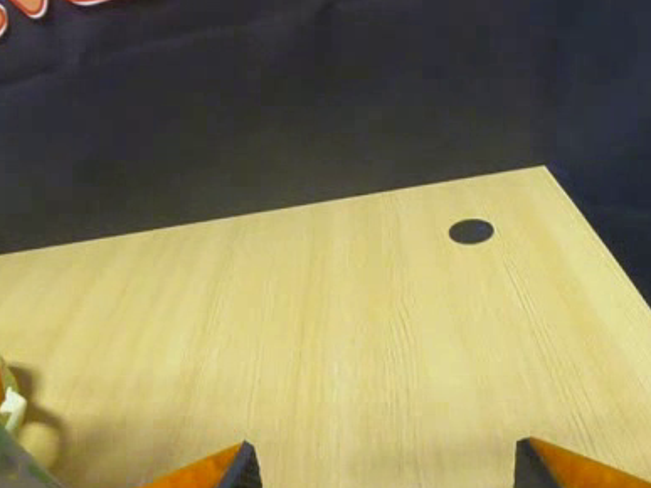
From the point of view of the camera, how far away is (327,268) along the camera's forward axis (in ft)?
2.018

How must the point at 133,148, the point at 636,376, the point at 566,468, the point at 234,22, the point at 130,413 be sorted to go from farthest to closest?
the point at 133,148, the point at 234,22, the point at 130,413, the point at 636,376, the point at 566,468

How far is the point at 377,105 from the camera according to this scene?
649 mm

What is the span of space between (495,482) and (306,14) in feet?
1.820

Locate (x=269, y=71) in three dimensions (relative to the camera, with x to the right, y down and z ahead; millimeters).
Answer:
(-69, -232, 614)

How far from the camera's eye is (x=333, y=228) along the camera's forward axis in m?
0.690

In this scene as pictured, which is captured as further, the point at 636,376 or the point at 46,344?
the point at 46,344

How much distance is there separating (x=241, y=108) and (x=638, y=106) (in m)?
0.525

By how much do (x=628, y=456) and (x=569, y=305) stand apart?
19.4cm

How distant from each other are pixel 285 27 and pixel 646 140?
1.653ft

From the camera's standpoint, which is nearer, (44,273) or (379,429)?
(379,429)

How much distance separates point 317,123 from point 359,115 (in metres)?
0.055

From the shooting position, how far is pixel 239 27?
0.571m

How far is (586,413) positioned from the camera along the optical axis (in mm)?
366

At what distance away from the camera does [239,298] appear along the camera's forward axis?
23.52 inches

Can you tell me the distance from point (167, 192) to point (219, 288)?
0.211 meters

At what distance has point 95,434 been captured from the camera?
44.9 centimetres

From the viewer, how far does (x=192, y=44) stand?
0.584 meters

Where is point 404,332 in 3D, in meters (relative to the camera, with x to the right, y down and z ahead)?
(0.073, 0.094, 0.496)

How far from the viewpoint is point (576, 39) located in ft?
1.878

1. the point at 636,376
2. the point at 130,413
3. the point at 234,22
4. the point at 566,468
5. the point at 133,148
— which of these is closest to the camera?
the point at 566,468

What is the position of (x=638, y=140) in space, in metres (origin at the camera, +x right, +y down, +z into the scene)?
(0.429, -0.158, 0.642)

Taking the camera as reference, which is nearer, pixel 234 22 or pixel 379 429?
pixel 379 429
